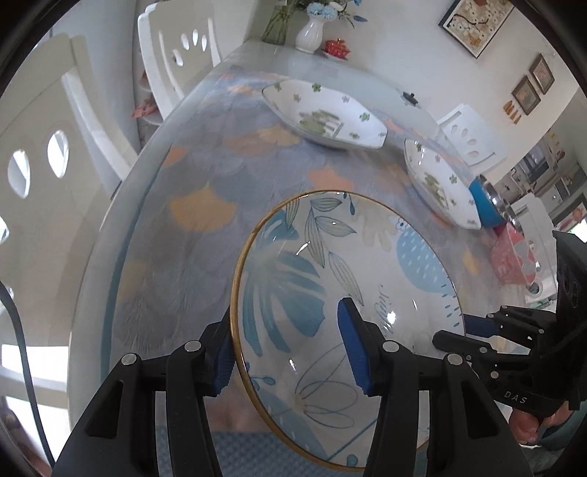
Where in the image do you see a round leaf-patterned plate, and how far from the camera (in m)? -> x=330, y=278, 0.157 m
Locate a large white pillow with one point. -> not in view
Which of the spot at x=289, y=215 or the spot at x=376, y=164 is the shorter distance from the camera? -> spot at x=289, y=215
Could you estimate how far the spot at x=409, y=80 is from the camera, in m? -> 0.723
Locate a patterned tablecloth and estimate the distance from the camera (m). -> x=190, y=235, 0.166 m
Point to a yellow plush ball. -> not in view
